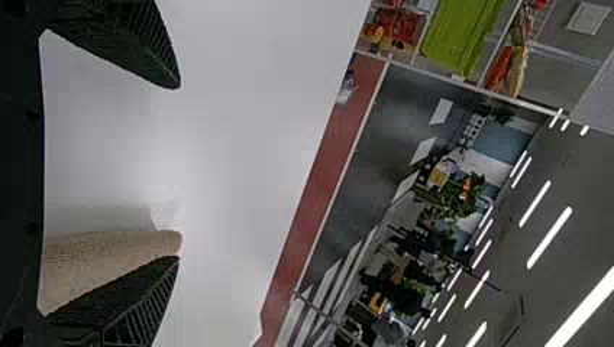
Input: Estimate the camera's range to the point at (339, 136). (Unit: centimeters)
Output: Around 272.8 cm.
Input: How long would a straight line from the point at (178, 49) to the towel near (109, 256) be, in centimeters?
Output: Close to 17.5 cm.
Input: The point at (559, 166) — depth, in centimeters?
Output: It's 644.4 cm away.
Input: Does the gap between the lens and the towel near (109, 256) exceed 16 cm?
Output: yes
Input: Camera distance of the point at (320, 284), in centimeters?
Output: It's roughly 443.2 cm from the lens.
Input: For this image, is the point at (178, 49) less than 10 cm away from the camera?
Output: no
